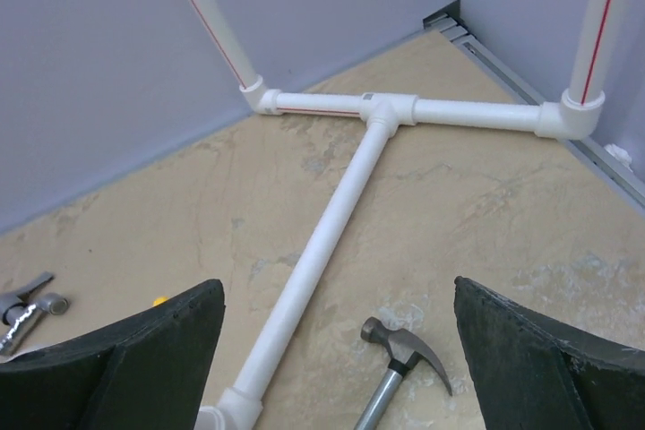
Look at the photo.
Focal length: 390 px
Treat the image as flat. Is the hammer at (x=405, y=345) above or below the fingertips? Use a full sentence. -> The hammer at (x=405, y=345) appears below the fingertips in the image.
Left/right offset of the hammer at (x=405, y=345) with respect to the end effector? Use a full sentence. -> Laterally, the hammer at (x=405, y=345) lies away from the gripper tips by 5.0 centimeters to the right.
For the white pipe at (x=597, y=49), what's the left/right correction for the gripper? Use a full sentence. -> Measured sideways from the fingers, the position of the white pipe at (x=597, y=49) is 19.4 centimeters to the right.
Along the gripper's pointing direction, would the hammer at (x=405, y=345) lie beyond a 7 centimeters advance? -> No.
